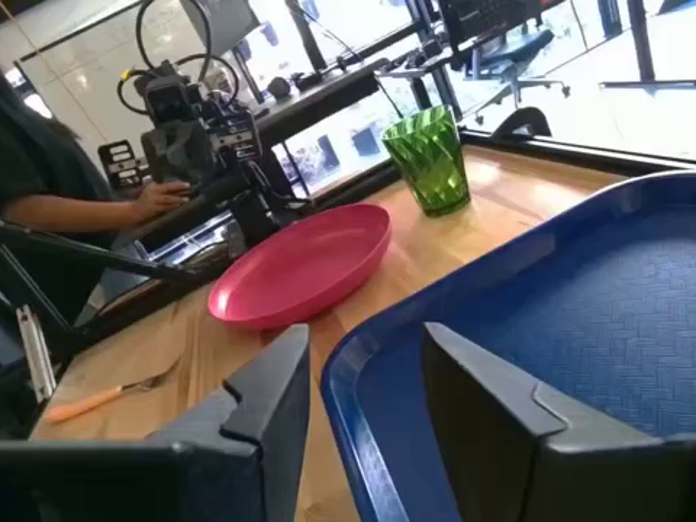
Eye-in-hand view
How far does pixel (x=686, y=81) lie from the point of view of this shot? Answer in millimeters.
2677 millimeters
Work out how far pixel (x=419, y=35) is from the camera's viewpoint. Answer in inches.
139.1 inches
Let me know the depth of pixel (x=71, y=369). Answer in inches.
27.3 inches
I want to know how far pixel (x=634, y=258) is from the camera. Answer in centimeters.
36.9 centimeters
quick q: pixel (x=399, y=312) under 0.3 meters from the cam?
no
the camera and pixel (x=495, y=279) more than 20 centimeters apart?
yes
